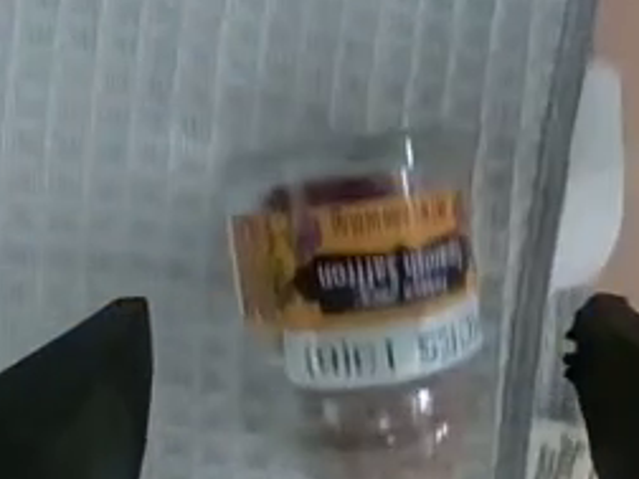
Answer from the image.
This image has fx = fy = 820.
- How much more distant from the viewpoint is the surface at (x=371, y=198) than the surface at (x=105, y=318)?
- Approximately 2.8 centimetres.
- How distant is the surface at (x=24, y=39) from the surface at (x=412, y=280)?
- They're about 8.4 centimetres apart.
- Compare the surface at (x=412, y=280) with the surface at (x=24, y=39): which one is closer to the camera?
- Pretty sure it's the surface at (x=412, y=280).
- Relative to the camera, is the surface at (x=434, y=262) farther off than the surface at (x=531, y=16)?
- No.
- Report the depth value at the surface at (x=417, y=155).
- It's roughly 16.3 centimetres from the lens.
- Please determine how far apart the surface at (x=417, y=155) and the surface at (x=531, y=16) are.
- About 3.6 centimetres apart.
